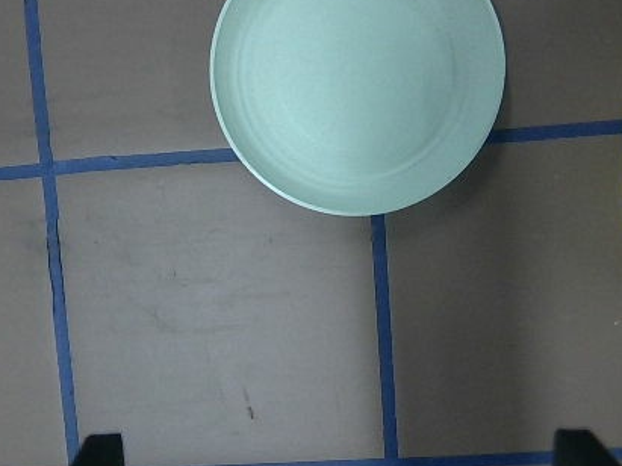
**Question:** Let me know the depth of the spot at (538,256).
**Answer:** 0.511 metres

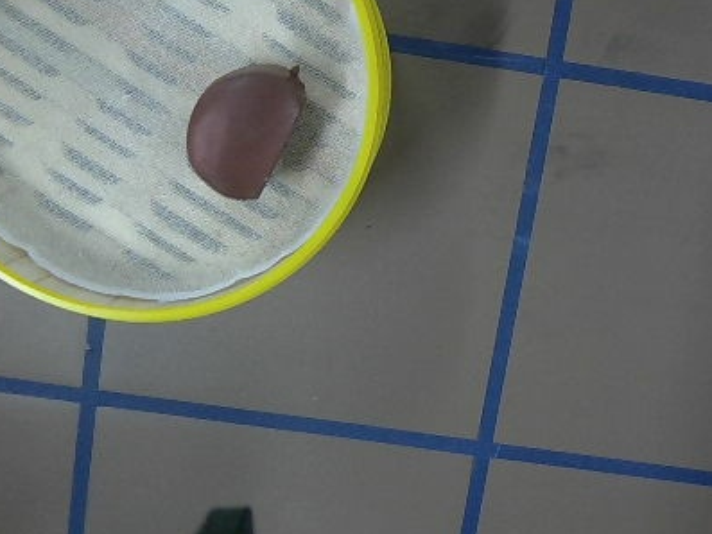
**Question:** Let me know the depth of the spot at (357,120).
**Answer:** 0.396 metres

